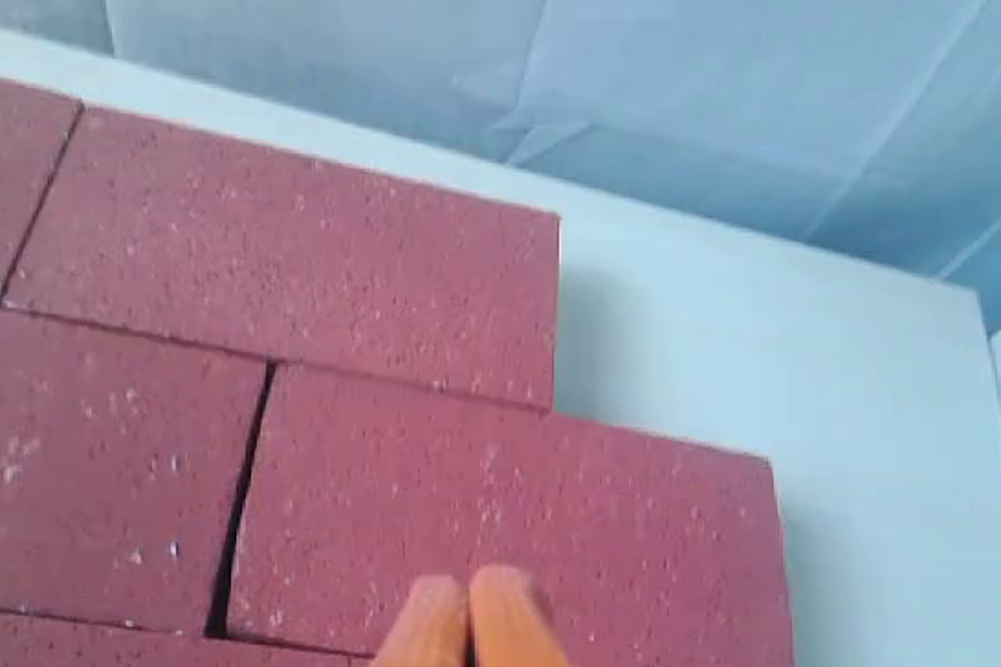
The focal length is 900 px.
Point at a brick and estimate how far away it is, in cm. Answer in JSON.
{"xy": [180, 233], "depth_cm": 40.9}
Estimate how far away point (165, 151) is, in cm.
42.7
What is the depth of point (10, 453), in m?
0.347
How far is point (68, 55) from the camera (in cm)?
50.6
